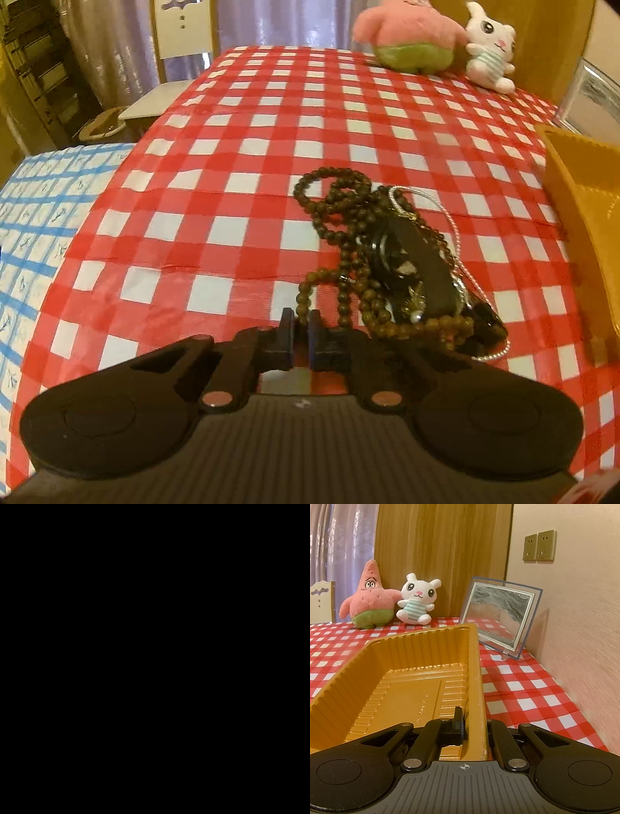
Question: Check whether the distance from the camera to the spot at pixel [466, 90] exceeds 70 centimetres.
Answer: No.

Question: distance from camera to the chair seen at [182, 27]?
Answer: 101.1 centimetres.

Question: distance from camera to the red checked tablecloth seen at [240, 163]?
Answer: 25.8 centimetres.

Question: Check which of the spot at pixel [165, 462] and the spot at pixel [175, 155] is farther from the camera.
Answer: The spot at pixel [175, 155].

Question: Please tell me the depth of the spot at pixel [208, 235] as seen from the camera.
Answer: 20.8 centimetres.

